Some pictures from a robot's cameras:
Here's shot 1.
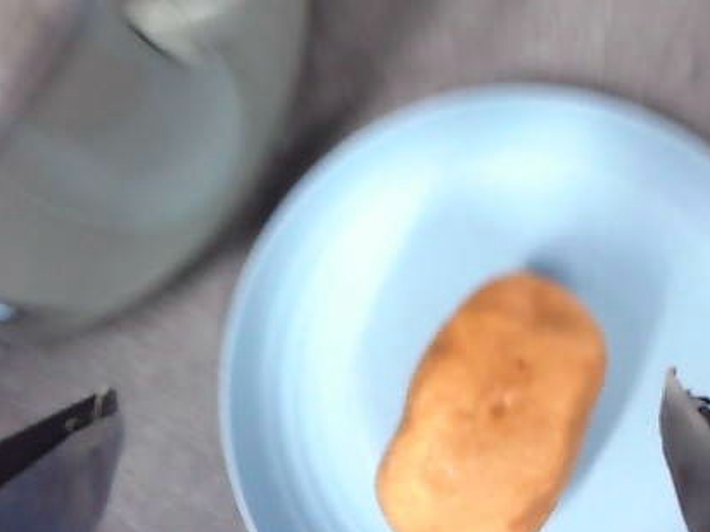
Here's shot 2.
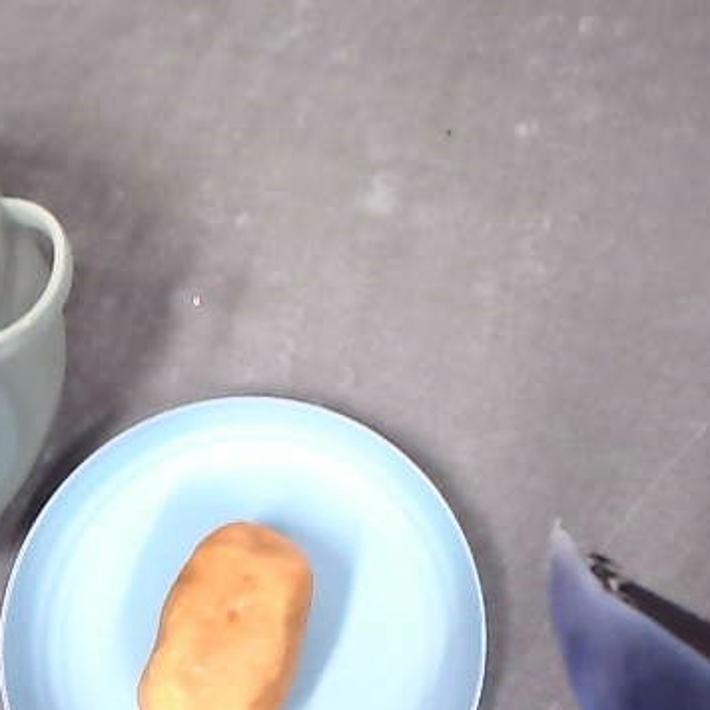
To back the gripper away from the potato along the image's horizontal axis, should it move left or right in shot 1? left
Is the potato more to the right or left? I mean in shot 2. left
